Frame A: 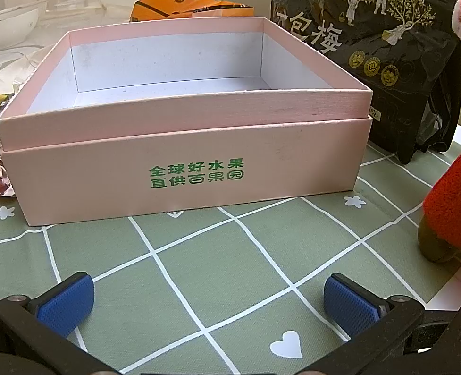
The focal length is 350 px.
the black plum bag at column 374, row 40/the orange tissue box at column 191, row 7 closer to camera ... the black plum bag
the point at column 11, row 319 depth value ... 0.067m
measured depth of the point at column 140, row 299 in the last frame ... 0.145m
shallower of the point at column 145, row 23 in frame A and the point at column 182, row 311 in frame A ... the point at column 182, row 311 in frame A
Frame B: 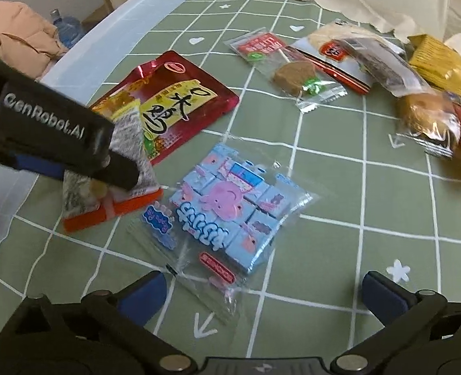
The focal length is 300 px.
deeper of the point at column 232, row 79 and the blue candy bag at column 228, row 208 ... the point at column 232, row 79
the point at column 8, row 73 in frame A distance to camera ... 0.341m
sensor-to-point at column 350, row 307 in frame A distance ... 0.108m
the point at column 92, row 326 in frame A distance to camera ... 0.131m
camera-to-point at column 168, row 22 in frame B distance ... 0.322m
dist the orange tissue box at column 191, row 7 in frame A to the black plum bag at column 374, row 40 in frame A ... 0.205m
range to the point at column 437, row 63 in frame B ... 0.198m
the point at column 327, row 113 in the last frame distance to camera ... 0.210m
